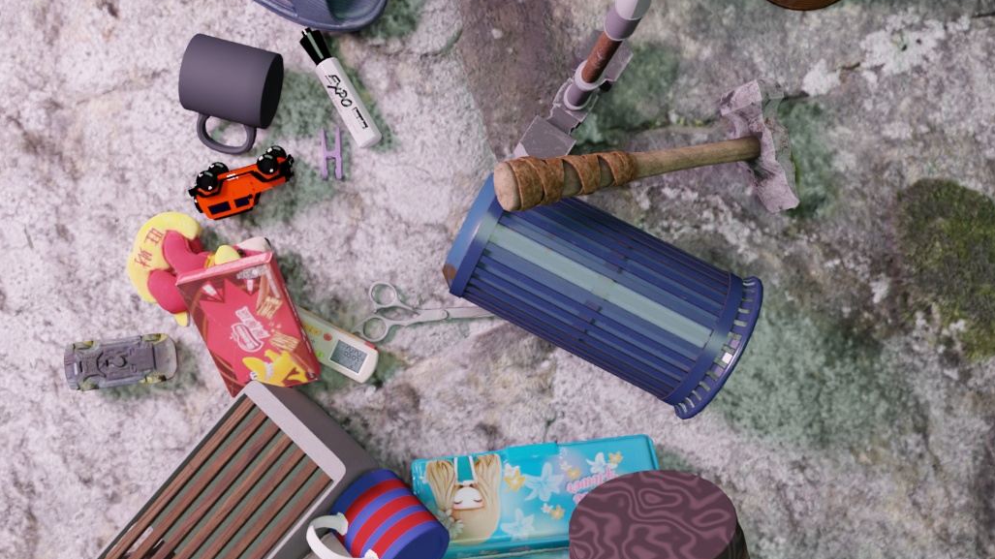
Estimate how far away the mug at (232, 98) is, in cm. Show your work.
Edge pixels: (230, 41), (230, 154)
Real size ≈ 10.7 cm
Size in pixels = 154 - 41 = 113 px
Focal length ≈ 890 px
Distance = focal length * real size / size in pixels = 890 * 10.7 / 113 = 84.3 cm
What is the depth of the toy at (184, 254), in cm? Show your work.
Edge pixels: (175, 319), (266, 238)
Real size ≈ 11.4 cm
Size in pixels = sqrt((266 - 175)^2 + (319 - 238)^2) = 122 px
Distance = focal length * real size / size in pixels = 890 * 11.4 / 122 = 83.2 cm
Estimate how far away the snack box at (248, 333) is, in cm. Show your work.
Edge pixels: (229, 261), (282, 386)
Real size ≈ 12.4 cm
Size in pixels = sqrt((282 - 229)^2 + (386 - 261)^2) = 136 px
Distance = focal length * real size / size in pixels = 890 * 12.4 / 136 = 81.1 cm
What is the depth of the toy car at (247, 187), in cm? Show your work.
Edge pixels: (188, 194), (294, 162)
Real size ≈ 10.3 cm
Size in pixels = sqrt((294 - 188)^2 + (194 - 162)^2) = 111 px
Distance = focal length * real size / size in pixels = 890 * 10.3 / 111 = 82.6 cm
